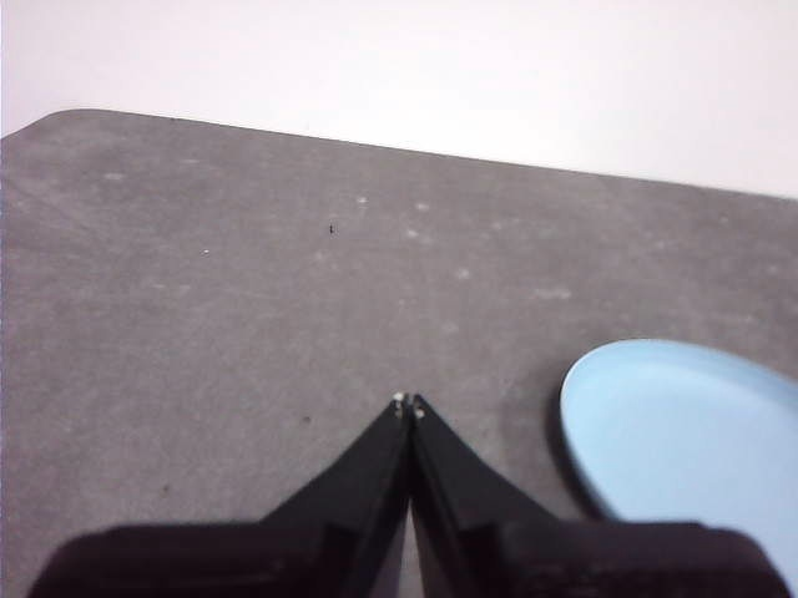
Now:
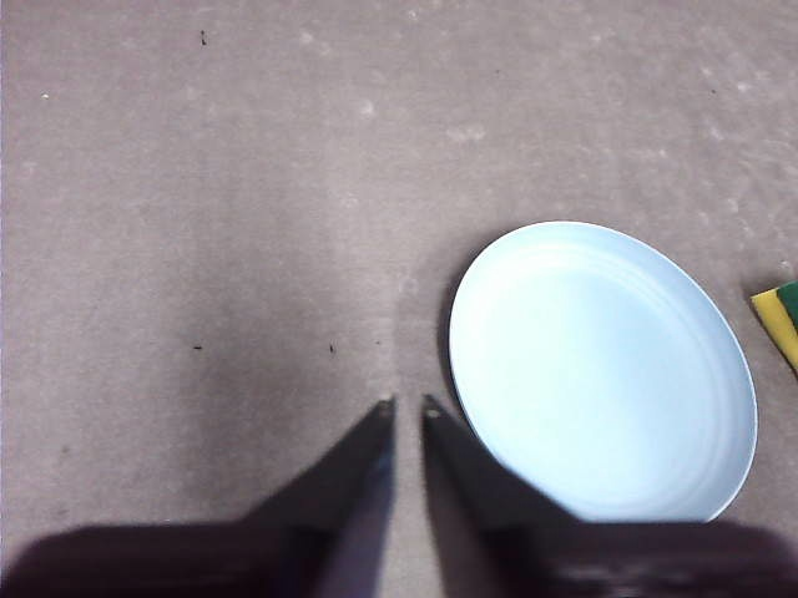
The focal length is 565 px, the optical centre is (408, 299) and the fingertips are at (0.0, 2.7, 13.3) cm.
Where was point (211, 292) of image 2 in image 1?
[322, 380]
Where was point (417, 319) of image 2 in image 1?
[522, 418]
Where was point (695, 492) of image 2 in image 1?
out of view
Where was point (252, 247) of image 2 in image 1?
[362, 352]
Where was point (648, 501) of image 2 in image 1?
out of view
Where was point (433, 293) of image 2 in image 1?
[536, 399]
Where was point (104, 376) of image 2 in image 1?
[215, 433]
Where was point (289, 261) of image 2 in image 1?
[395, 364]
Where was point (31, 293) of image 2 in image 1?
[165, 366]
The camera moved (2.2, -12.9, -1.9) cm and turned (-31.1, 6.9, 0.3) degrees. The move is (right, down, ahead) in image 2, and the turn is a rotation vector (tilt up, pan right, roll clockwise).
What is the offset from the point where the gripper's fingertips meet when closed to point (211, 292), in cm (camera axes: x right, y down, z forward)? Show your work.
In image 1: (322, 380)
Lens distortion: small
Corrected for the turn = (322, 380) rotated by (31.1, -6.9, -0.3) degrees = (239, 58)
Shift in y = 58 - 292 = -234 px
Pixels from centre = 58 - 299 = -241 px
Depth = (focal length * move down - pixels from centre * move ahead) / shift = (565 * (-12.9) - (-241) * (-1.9)) / (-234) = (-7288.5 - 457.9) / (-234) = -7746.4 / (-234) = 33.1 cm
Right of the camera = (x - centre x) * depth / focal length = (211 - 408) * 33.1 / 565 = -11.5 cm
Down from the camera = (y - centre y) * depth / focal length = (292 - 299) * 33.1 / 565 = -0.4 cm
Offset = (right, down, depth) - fingertips = (-11.5, -0.4, 33.1) - (0.0, 2.7, 13.3) = (-11.5, -3.1, 19.8) cm
If I closed now, would that point be between the fingertips? no
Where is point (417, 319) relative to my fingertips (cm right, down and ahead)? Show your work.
In image 1: (522, 418)
Lens distortion: small
Corrected for the turn = (522, 418) rotated by (31.1, -6.9, -0.3) degrees = (453, 102)
Shift in y = 102 - 319 = -217 px
Pixels from centre = 102 - 299 = -197 px
Depth = (focal length * move down - pixels from centre * move ahead) / shift = (565 * (-12.9) - (-197) * (-1.9)) / (-217) = (-7288.5 - 374.3) / (-217) = -7662.8 / (-217) = 35.3 cm
Right of the camera = (x - centre x) * depth / focal length = (417 - 408) * 35.3 / 565 = 0.6 cm
Down from the camera = (y - centre y) * depth / focal length = (319 - 299) * 35.3 / 565 = 1.2 cm
Offset = (right, down, depth) - fingertips = (0.6, 1.2, 35.3) - (0.0, 2.7, 13.3) = (0.6, -1.5, 22.0) cm
If I closed now, would that point be between the fingertips? no
